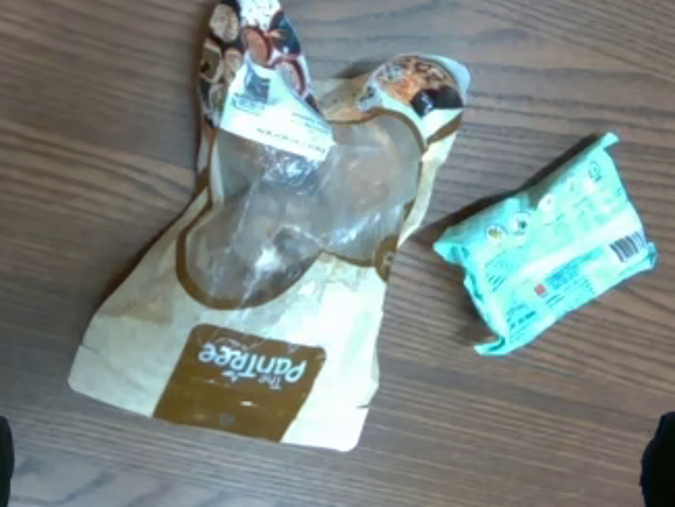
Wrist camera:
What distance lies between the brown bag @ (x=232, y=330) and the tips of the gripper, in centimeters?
Approx. 22.0 centimeters.
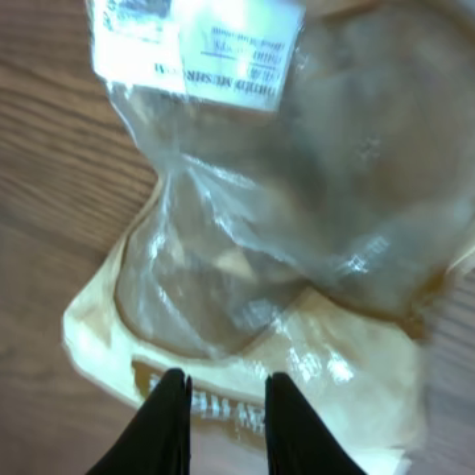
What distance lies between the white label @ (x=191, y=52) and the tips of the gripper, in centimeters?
Approx. 8.3 centimeters.
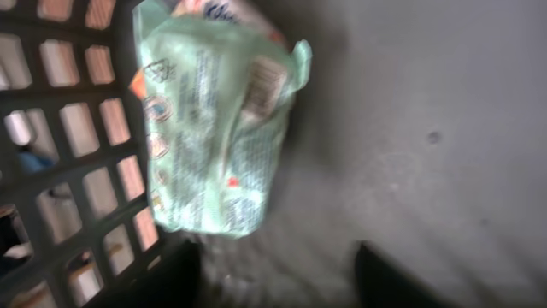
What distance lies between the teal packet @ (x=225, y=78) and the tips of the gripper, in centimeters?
Approx. 7.4 centimeters.
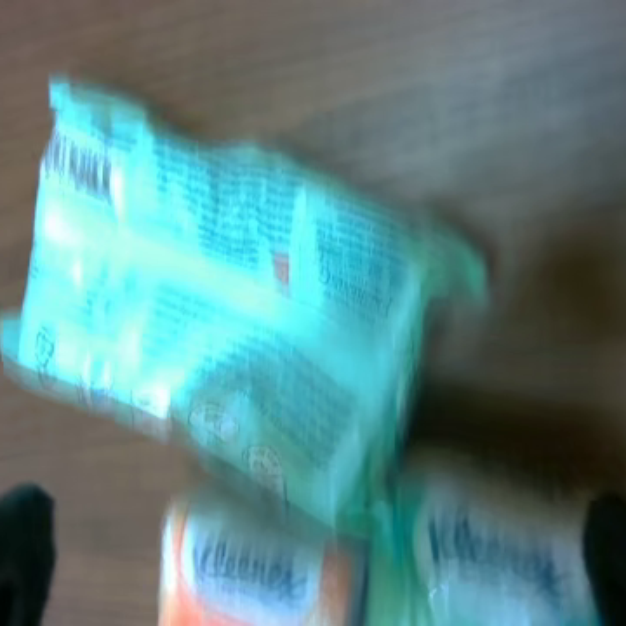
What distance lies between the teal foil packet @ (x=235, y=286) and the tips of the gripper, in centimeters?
Approx. 5.8 centimeters.
